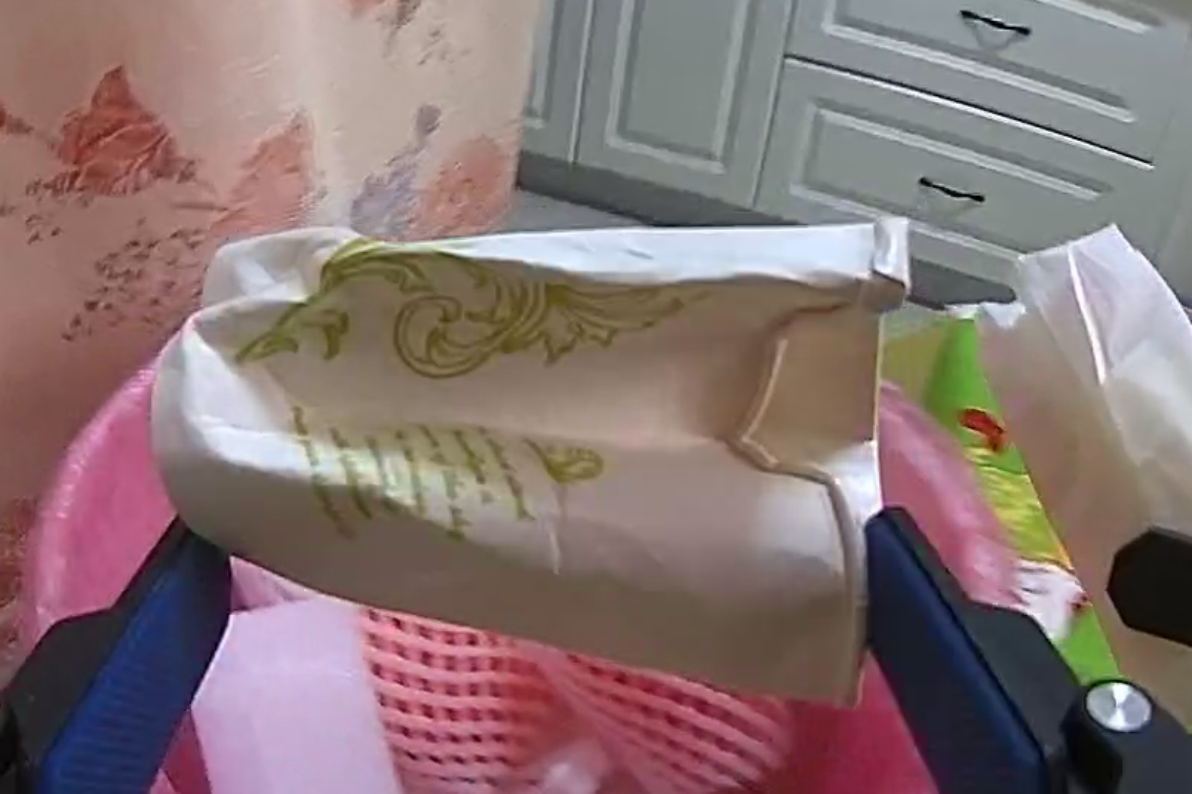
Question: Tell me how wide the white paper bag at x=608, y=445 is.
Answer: 0.049 m

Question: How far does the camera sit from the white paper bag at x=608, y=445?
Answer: 0.109 m

